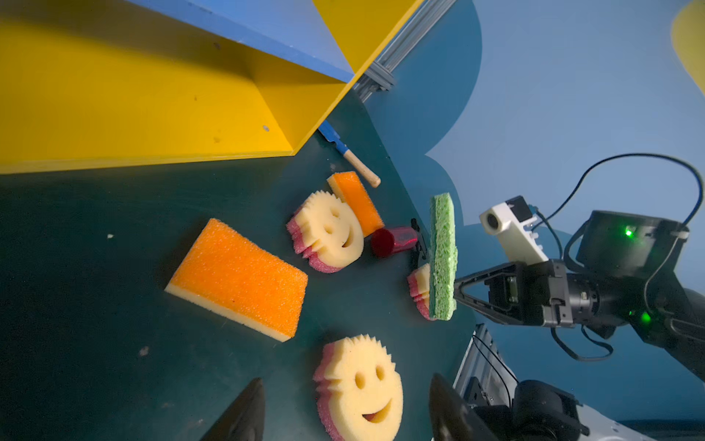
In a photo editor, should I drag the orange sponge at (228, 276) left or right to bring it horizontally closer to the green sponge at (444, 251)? right
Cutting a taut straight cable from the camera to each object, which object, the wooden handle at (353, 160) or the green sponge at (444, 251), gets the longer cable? the wooden handle
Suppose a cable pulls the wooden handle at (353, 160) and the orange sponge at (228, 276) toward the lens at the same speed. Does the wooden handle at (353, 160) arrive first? no
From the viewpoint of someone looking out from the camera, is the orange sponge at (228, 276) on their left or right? left
